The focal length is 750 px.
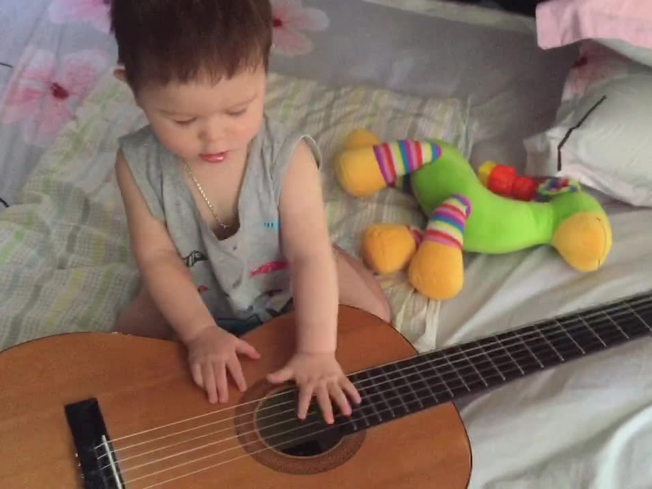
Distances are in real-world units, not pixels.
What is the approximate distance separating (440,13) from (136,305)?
3.04 ft

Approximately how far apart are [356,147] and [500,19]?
1.79ft

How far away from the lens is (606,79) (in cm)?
115

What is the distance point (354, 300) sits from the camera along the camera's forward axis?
3.18 ft

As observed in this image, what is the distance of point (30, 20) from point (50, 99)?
249 millimetres

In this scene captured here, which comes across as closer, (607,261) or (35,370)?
(35,370)

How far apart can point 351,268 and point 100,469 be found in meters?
0.43

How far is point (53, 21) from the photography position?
4.80ft

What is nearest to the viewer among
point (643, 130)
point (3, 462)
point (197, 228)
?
point (3, 462)

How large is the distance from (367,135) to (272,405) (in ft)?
1.75

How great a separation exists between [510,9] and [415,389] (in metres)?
1.01

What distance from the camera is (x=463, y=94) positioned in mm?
1371

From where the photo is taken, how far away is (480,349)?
88 cm

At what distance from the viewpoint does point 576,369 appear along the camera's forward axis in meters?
0.92

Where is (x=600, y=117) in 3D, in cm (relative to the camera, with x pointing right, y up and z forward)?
(40, 18, 109)

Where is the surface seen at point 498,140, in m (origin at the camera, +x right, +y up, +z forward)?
(0.29, 0.18, 1.27)

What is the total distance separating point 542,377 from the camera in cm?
91

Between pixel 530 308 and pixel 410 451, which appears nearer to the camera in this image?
pixel 410 451

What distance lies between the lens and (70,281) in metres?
1.04

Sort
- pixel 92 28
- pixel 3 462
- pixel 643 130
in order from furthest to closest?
pixel 92 28 → pixel 643 130 → pixel 3 462

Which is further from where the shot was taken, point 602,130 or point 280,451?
point 602,130

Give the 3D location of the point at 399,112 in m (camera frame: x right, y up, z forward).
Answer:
(0.13, 0.23, 1.30)

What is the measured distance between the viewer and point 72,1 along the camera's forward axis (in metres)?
1.51
